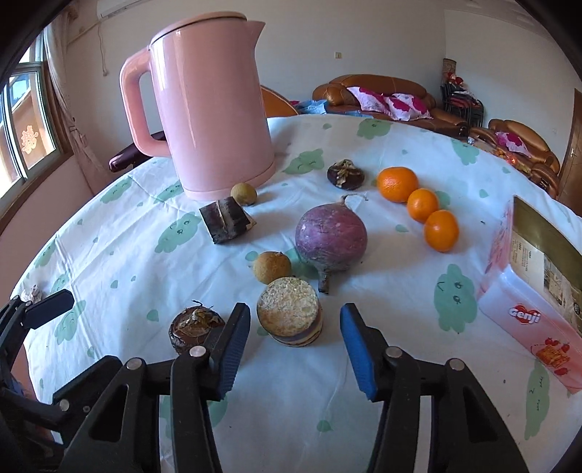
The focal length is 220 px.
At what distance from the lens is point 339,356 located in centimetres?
12.4

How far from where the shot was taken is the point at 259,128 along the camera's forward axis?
0.24 m

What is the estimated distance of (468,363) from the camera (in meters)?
0.10

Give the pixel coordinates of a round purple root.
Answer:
(330, 237)

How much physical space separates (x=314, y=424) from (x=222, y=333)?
7.4 cm

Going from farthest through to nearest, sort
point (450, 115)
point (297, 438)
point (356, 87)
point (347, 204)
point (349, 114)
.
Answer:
point (450, 115), point (356, 87), point (349, 114), point (347, 204), point (297, 438)

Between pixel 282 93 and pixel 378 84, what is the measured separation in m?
1.19

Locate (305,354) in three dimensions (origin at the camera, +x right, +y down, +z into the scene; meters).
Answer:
(0.007, 0.064, 0.127)

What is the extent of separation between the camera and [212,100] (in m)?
0.18

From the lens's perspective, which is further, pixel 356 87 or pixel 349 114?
pixel 356 87

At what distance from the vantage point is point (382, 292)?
152 millimetres

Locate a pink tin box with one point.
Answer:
(527, 291)

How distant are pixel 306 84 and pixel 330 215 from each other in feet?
8.67

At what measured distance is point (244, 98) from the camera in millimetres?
202

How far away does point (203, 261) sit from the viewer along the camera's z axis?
0.19 metres

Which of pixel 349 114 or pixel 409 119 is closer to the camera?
pixel 349 114

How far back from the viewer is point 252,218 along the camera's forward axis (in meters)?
0.22

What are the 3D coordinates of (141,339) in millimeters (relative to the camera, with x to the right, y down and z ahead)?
(-118, 69, 134)

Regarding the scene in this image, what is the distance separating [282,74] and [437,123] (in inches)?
76.27
